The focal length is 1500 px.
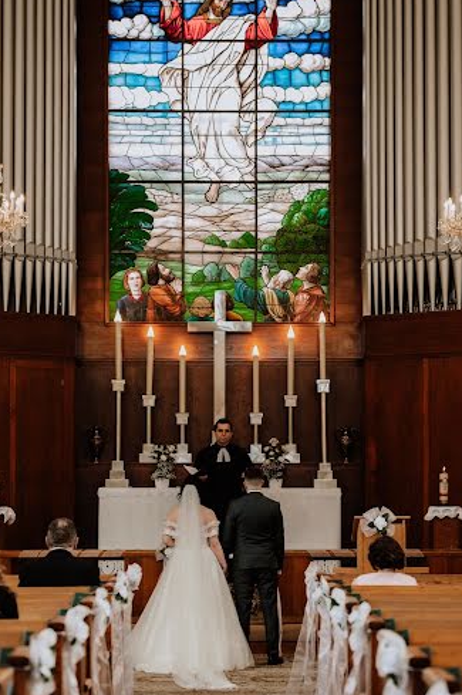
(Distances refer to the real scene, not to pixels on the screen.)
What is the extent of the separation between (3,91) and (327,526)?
5317 millimetres

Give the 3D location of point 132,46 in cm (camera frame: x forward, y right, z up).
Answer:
(1576, -104, 319)

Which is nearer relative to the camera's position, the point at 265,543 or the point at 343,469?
the point at 265,543

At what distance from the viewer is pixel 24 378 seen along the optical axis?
14.7 metres

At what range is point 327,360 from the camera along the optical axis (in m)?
15.3

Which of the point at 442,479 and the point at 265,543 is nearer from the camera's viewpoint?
the point at 265,543

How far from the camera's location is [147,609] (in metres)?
11.0

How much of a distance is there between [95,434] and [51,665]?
31.6 feet

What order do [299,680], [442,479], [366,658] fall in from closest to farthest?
1. [366,658]
2. [299,680]
3. [442,479]

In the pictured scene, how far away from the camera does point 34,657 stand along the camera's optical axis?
5324 millimetres

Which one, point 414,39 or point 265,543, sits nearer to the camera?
point 265,543

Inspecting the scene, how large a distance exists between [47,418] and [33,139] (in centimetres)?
278

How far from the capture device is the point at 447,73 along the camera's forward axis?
14.9m

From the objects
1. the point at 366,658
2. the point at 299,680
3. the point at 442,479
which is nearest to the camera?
the point at 366,658

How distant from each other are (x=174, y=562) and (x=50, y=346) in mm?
4332

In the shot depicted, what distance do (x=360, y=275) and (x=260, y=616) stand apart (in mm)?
4010

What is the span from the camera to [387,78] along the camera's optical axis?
15.1m

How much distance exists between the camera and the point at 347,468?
15246mm

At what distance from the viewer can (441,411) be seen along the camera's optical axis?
575 inches

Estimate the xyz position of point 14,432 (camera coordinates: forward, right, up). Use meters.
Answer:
(14.54, -2.10, -0.83)

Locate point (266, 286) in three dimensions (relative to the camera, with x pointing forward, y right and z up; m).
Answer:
(15.65, 0.37, 0.64)

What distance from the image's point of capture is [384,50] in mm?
15138

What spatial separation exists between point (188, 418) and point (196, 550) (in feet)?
13.8
